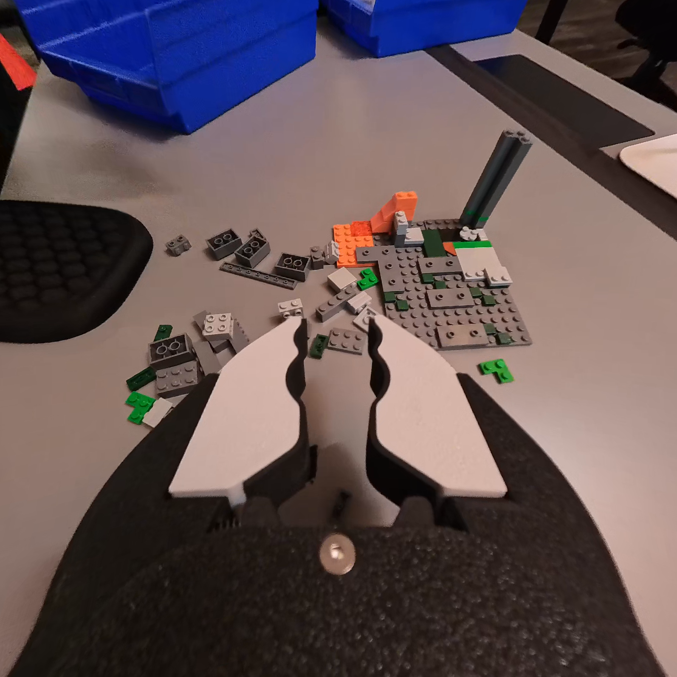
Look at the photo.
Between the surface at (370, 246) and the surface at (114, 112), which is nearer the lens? Should be the surface at (370, 246).
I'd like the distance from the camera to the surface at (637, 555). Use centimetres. That's 14.9 centimetres.
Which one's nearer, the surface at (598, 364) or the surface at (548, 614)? It looks like the surface at (548, 614) is nearer.
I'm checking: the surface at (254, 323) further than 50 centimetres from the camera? No
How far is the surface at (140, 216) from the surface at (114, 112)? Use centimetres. Somewhere around 21.8 centimetres.
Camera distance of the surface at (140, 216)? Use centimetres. Approximately 27.8 centimetres.
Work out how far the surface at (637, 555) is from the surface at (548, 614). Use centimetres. Just about 17.2 centimetres.
